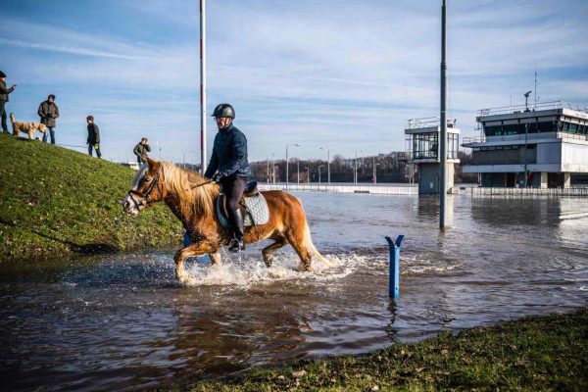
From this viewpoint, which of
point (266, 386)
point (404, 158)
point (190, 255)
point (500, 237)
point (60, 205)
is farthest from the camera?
point (404, 158)

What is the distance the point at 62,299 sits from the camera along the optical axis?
7.39 meters

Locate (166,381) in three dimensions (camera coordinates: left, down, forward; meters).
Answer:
(1.26, 1.83, 4.45)

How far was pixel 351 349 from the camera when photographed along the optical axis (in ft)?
17.5

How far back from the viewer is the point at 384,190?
6606 centimetres

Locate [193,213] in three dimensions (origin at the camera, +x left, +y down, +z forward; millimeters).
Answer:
(1829, 312, 8234)

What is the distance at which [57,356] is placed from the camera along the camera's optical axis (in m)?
5.09

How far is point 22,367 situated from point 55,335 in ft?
3.07

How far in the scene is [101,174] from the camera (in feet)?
57.8

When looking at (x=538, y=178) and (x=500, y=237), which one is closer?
(x=500, y=237)

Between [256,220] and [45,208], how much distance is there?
7493 millimetres

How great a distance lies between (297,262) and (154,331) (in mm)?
5325

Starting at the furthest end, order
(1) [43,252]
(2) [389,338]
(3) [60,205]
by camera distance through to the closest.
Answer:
(3) [60,205] → (1) [43,252] → (2) [389,338]

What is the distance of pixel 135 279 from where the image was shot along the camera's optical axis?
8.96m

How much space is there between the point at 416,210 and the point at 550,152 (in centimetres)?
5117

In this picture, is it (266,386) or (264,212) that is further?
(264,212)

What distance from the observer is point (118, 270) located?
9773 mm

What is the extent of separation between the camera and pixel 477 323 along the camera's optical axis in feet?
20.7

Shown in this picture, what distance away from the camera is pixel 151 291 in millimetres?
8070

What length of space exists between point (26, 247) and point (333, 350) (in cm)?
885

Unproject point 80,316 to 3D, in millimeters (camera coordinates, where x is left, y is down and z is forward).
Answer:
(3089, 1740, 6555)

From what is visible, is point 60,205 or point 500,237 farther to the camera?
point 500,237

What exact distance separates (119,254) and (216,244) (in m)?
4.87
